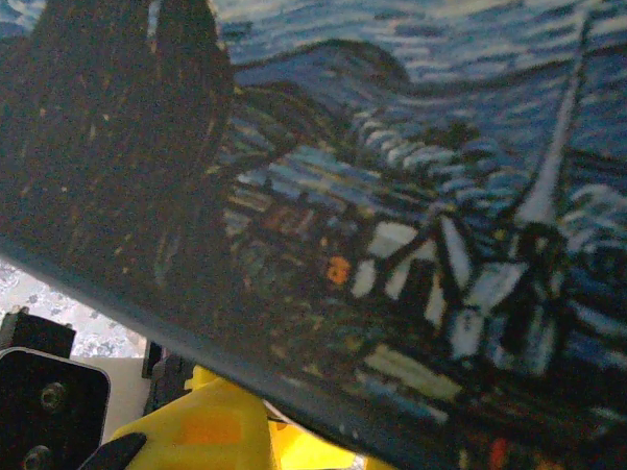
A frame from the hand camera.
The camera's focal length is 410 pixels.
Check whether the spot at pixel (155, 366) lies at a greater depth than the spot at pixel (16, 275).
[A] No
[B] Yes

A

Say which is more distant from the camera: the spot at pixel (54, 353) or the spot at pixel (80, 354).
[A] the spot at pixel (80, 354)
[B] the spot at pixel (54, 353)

A

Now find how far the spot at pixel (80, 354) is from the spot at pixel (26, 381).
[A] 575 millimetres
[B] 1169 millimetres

A

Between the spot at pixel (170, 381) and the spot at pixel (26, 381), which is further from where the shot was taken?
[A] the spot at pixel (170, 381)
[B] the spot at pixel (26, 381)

A

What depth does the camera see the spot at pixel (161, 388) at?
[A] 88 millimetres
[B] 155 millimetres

B

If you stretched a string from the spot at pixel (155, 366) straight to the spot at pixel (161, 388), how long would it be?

12 millimetres.

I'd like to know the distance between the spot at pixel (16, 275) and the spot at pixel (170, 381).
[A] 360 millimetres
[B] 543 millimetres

B

